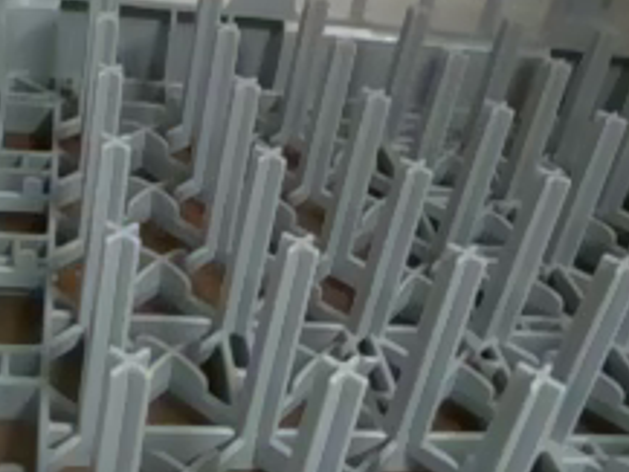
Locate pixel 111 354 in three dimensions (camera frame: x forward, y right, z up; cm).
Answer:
(27.6, -6.0, -3.5)

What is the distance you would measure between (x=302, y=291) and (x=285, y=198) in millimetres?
179

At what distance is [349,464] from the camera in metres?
0.327

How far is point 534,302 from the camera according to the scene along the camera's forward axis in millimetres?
430

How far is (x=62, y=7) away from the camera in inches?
18.73

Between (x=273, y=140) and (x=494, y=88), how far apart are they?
0.126 meters

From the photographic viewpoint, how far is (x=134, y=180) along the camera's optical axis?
434 millimetres

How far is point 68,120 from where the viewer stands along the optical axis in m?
0.471

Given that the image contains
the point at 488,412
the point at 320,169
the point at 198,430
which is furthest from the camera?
the point at 320,169

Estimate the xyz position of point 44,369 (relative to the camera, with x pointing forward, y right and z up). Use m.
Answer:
(0.318, -0.092, -0.045)

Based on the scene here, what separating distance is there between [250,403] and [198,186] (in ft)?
0.549

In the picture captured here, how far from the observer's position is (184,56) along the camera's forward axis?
20.06 inches

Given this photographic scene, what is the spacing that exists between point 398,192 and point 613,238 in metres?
0.192

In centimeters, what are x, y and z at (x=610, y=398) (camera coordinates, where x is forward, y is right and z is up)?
(38.3, 11.1, -6.1)

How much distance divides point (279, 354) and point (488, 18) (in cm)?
30.5

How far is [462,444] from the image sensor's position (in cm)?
34.1

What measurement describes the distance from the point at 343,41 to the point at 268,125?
6.2 cm

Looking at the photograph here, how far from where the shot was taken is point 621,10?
1.803 ft

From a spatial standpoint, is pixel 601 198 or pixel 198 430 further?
pixel 601 198

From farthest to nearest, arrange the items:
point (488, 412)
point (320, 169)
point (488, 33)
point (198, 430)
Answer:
point (488, 33)
point (320, 169)
point (488, 412)
point (198, 430)

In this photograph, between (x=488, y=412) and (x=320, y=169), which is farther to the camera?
(x=320, y=169)

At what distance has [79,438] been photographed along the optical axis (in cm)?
29.9
